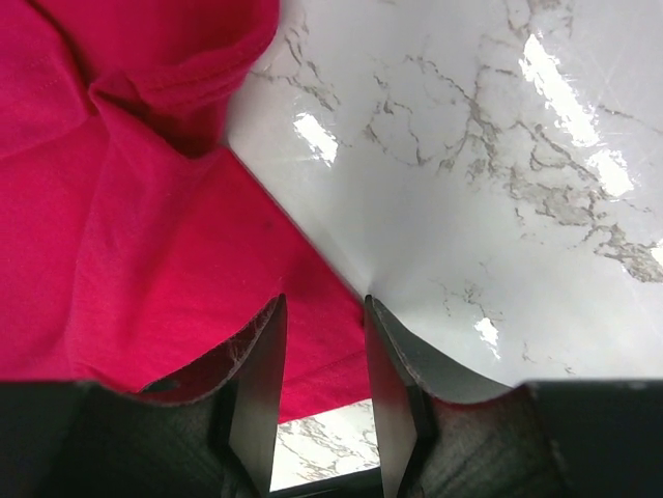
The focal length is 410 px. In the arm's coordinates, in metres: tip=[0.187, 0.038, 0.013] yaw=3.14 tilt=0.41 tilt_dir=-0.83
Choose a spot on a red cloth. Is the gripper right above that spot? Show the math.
Red cloth: at (143, 248)
Spot straight below the gripper: (327, 298)
Gap right in the picture ≈ -0.068 m
Gap up in the picture ≈ 0.018 m
Picture right, in the arm's axes = (cos(yaw), sin(yaw)) = (cos(3.14), sin(3.14)) = (-1.000, 0.002)
Picture up, in the arm's axes = (-sin(yaw), cos(yaw)) = (-0.002, -1.000)
Move = gap right × picture right + gap up × picture up = -0.068 × (-1.000, 0.002) + 0.018 × (-0.002, -1.000) = (0.068, -0.018) m
Goal = tip + move = (0.187, 0.038) + (0.068, -0.018) = (0.255, 0.020) m
Length of the move = √(0.068² + (-0.018)²) = 0.070 m
Lined up (within 0.02 m)? 0.070 ≥ 0.02, so no
